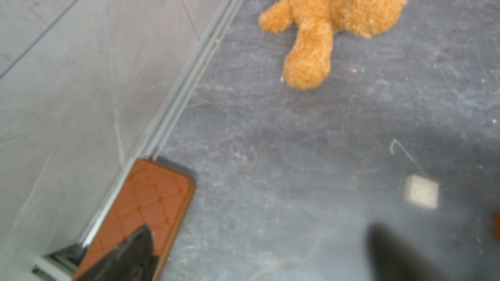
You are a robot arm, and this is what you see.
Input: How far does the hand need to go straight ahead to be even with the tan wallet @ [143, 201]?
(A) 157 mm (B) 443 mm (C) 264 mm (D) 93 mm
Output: (A) 157 mm
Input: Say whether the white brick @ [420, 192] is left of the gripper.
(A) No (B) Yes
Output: (A) No
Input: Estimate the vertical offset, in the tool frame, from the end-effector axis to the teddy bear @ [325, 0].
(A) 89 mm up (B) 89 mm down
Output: (A) 89 mm up
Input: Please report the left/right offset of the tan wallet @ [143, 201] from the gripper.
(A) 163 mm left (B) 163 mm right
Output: (A) 163 mm left
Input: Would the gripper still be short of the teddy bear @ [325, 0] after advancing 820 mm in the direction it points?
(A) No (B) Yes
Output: (A) No
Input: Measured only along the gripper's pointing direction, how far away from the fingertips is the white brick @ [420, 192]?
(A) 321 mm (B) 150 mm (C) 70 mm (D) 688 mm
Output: (B) 150 mm
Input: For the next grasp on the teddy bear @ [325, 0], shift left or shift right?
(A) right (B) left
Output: (A) right
